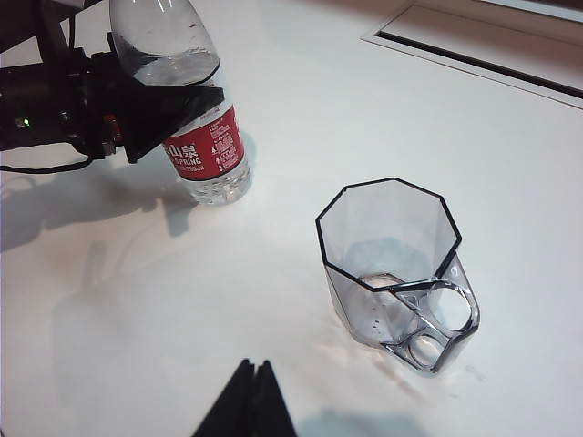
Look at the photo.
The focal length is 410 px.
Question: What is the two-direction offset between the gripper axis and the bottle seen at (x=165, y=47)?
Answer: 8.5 cm left, 3.2 cm up

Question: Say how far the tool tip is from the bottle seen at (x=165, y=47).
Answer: 25.2 cm

